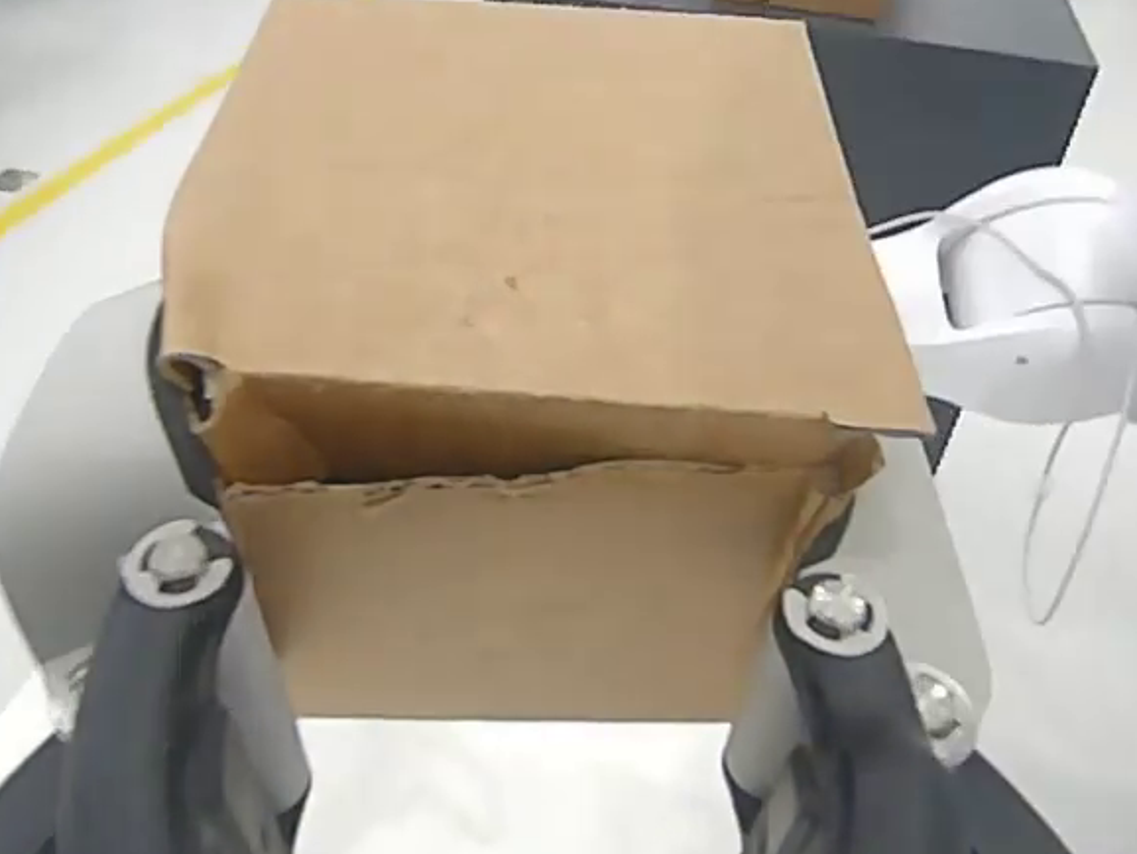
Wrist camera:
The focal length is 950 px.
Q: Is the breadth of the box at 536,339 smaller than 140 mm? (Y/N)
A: Y.
